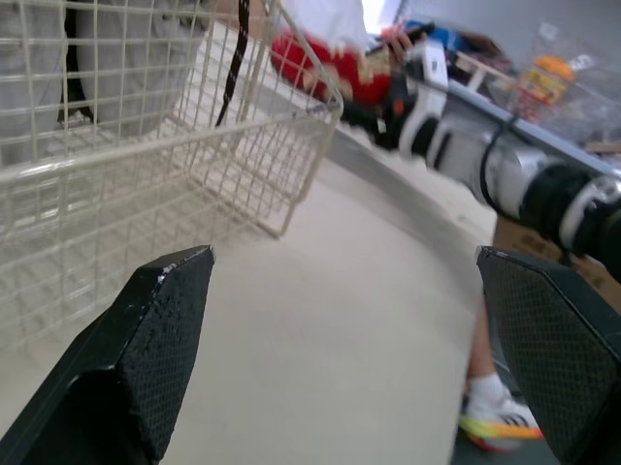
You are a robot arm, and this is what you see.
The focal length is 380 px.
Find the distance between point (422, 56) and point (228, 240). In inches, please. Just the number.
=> 10.8
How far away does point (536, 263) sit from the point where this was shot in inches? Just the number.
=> 3.2
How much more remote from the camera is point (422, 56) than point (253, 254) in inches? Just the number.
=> 4.7
